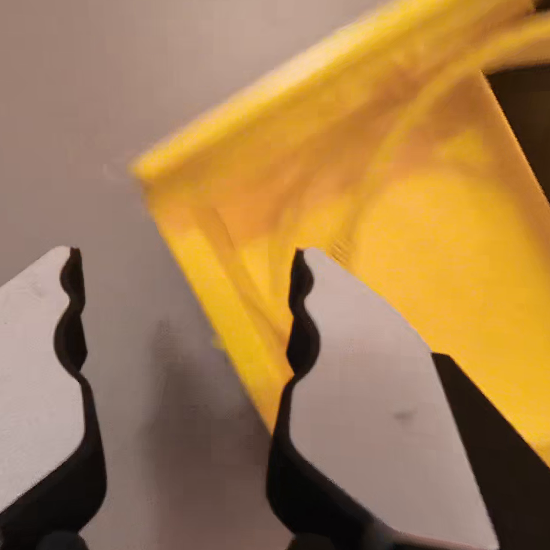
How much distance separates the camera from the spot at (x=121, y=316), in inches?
Close to 9.9 in.
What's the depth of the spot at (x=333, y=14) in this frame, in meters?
About 0.232 m from the camera.
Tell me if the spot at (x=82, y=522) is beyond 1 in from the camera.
yes
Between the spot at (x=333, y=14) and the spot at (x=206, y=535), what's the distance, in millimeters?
roughly 275 mm
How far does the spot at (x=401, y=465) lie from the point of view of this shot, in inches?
Estimated at 2.9 in.
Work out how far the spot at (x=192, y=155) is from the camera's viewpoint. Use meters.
I'd estimate 0.143 m.
